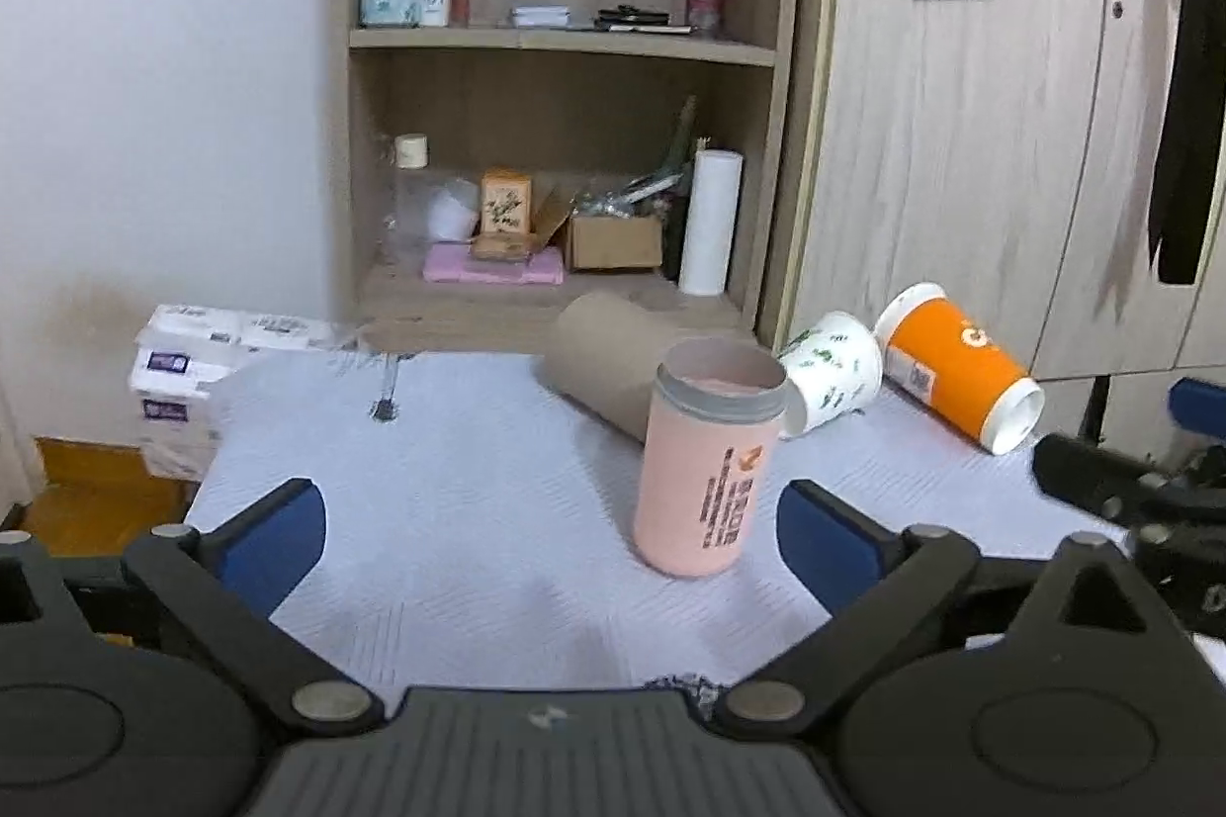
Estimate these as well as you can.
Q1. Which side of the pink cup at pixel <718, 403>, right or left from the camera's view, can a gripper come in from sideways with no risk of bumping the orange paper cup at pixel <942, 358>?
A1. left

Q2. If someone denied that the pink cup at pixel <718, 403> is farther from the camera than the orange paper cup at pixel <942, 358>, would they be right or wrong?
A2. right

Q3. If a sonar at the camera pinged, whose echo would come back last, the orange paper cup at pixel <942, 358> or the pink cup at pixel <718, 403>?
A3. the orange paper cup

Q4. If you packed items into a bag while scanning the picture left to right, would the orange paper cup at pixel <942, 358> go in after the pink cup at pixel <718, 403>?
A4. yes

